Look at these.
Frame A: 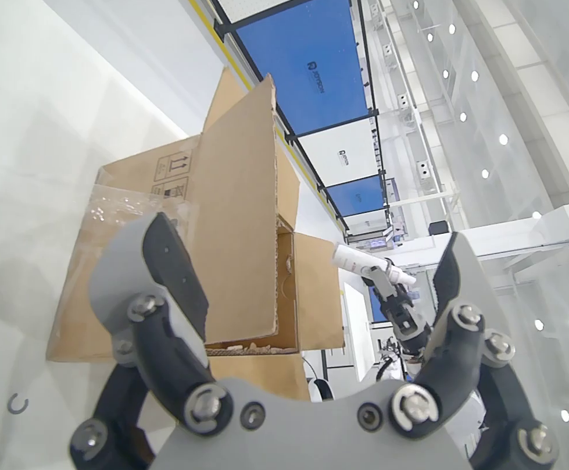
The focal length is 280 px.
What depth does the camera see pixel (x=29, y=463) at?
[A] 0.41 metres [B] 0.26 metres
[B] 0.26 metres
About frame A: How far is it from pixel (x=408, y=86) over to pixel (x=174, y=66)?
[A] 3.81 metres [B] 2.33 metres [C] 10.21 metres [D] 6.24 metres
[D] 6.24 metres
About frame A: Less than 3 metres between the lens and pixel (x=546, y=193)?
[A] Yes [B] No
[B] No
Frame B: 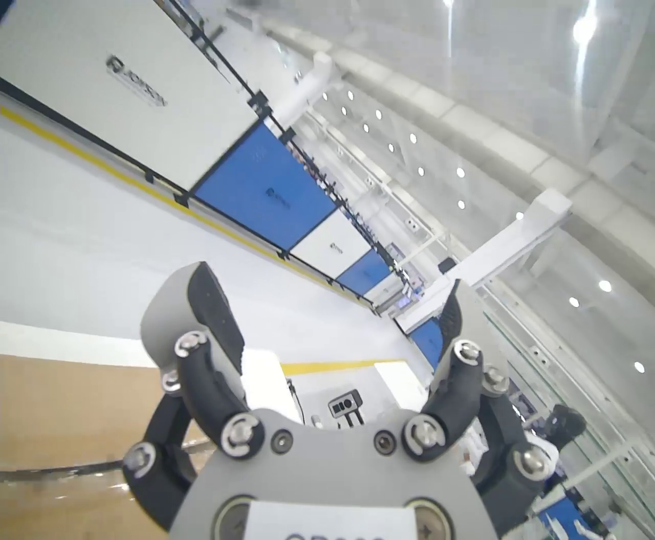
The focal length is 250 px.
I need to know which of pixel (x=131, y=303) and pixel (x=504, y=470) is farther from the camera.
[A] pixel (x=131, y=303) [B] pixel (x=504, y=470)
[A] pixel (x=131, y=303)
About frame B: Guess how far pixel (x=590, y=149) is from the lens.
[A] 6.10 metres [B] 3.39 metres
[B] 3.39 metres
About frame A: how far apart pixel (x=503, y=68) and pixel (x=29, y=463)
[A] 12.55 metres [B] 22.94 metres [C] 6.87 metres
[C] 6.87 metres
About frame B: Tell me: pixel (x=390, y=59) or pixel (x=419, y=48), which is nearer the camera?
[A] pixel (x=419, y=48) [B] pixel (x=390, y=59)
[A] pixel (x=419, y=48)
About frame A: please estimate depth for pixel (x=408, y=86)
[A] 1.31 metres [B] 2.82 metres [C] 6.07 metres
[C] 6.07 metres
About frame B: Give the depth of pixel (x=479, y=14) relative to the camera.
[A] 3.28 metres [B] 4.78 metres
[A] 3.28 metres
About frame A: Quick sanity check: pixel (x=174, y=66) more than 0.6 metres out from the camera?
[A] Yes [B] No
[A] Yes
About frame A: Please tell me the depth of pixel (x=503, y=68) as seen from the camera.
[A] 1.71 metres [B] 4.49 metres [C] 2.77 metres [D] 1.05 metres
[B] 4.49 metres
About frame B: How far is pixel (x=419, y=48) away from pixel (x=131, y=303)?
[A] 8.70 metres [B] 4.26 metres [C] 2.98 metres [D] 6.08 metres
[D] 6.08 metres
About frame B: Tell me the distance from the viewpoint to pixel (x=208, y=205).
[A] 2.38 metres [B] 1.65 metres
[A] 2.38 metres
